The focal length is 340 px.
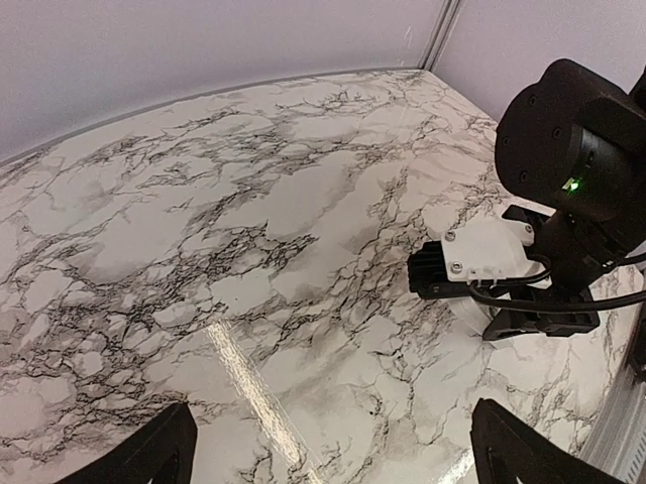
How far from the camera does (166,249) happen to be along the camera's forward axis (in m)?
0.314

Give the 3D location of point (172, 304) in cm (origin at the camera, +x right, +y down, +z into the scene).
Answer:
(-14.2, 4.9, 28.3)

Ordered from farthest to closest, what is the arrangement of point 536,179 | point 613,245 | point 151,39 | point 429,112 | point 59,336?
1. point 429,112
2. point 151,39
3. point 59,336
4. point 613,245
5. point 536,179

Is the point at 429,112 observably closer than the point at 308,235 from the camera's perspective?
No

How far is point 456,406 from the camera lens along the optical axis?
11.07 inches

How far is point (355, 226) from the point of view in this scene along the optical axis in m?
0.384

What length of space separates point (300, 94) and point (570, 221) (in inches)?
18.70

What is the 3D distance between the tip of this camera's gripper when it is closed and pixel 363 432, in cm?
19.1

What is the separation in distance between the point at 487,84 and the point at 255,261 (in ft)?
2.302

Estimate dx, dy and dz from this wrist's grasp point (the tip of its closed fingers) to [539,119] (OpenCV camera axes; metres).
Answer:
(0.095, -0.113, 0.035)

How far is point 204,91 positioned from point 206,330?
16.71 inches

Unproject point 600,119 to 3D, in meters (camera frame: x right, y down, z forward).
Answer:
(0.110, -0.053, 0.101)

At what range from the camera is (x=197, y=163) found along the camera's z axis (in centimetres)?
39.1

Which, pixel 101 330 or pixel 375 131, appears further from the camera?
pixel 375 131

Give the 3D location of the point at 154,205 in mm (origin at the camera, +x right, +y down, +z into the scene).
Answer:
(-192, -49, 342)

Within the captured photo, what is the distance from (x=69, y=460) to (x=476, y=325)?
410 mm

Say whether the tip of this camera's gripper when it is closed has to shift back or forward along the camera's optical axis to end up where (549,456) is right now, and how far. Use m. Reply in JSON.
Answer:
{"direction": "back", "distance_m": 0.038}

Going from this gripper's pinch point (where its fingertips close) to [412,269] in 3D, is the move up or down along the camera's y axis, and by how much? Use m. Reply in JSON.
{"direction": "up", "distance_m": 0.040}

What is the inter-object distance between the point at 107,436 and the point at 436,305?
1.095ft

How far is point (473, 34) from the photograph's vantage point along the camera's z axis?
65.4 centimetres

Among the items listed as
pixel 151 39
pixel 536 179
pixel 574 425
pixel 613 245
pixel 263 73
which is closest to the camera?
pixel 536 179

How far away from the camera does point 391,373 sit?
0.954 ft

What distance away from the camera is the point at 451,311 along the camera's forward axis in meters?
0.344

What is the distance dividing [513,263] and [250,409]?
0.733 feet

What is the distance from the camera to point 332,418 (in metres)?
0.257

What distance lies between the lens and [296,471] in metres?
0.225

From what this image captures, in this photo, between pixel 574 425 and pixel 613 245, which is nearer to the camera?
pixel 613 245
